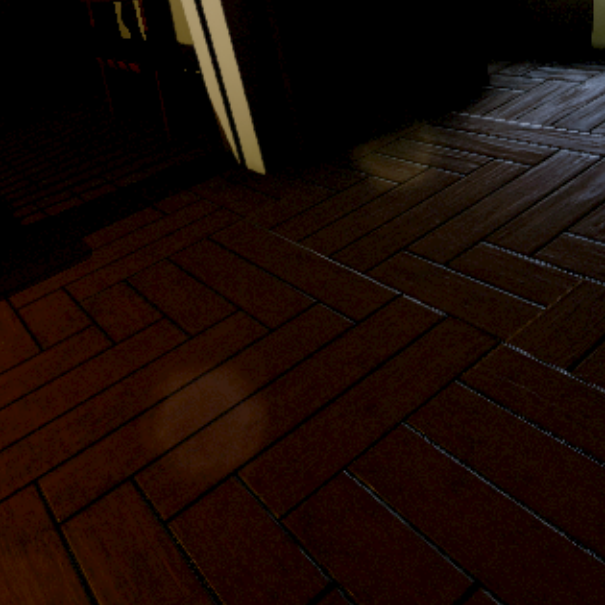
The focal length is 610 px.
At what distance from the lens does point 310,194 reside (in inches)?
79.1

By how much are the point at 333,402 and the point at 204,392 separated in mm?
287

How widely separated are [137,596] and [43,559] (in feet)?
0.67

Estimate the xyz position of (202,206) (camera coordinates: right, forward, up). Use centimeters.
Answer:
(-34, 212, 34)

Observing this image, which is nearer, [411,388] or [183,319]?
[411,388]

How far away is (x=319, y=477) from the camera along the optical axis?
1070 mm

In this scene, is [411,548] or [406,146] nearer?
[411,548]

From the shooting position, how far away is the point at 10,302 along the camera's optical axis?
6.02 feet

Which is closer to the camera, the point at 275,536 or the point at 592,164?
the point at 275,536

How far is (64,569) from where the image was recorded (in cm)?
103

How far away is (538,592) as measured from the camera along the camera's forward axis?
2.75 feet

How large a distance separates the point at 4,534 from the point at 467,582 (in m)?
0.79

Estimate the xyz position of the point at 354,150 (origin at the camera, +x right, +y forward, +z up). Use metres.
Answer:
(0.19, 2.25, 0.57)

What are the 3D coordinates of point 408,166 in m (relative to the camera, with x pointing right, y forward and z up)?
(0.36, 2.03, 0.46)

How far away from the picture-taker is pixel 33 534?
3.63 ft

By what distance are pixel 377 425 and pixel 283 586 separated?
328mm

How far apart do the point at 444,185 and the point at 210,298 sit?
803 millimetres

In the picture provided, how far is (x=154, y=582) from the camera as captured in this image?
0.98m

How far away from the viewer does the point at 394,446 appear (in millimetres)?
1088

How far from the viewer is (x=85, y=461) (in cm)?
122

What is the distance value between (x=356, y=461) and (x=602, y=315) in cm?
60

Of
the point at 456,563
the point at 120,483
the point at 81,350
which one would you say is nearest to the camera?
the point at 456,563

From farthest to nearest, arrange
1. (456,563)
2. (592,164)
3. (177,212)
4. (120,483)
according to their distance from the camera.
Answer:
(177,212) → (592,164) → (120,483) → (456,563)
